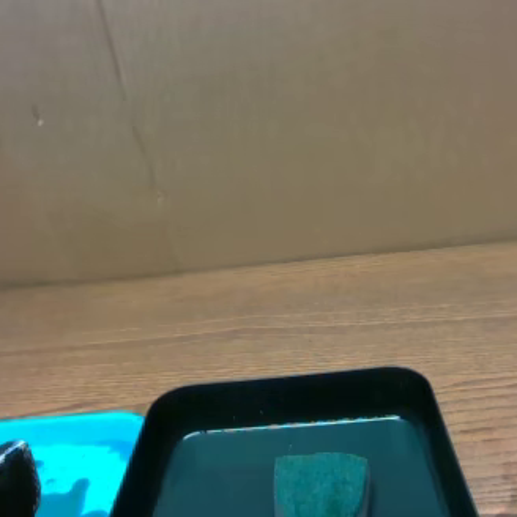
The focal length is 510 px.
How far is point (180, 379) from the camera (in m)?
0.444
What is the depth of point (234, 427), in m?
0.370
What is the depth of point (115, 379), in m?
0.458
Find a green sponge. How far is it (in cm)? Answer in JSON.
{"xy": [320, 481], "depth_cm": 28.7}
